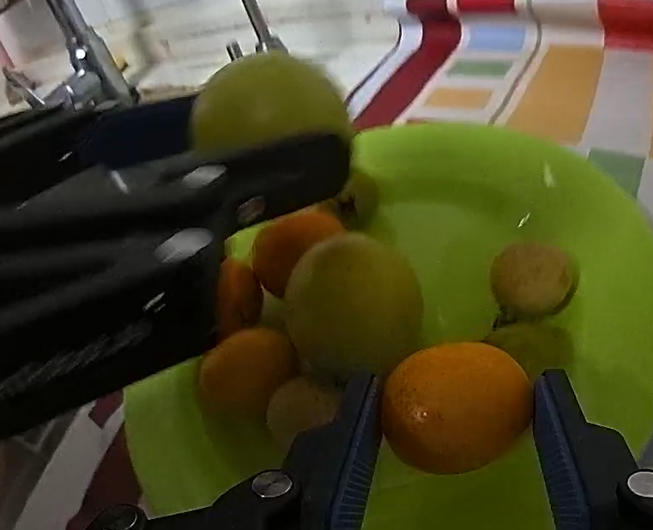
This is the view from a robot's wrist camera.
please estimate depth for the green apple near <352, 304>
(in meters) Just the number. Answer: 0.16
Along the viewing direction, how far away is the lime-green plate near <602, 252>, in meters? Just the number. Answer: 0.17
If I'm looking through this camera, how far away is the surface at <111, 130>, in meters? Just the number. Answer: 0.15
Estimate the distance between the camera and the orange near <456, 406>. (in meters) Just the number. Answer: 0.11
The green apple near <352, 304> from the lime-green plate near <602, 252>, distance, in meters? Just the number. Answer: 0.09
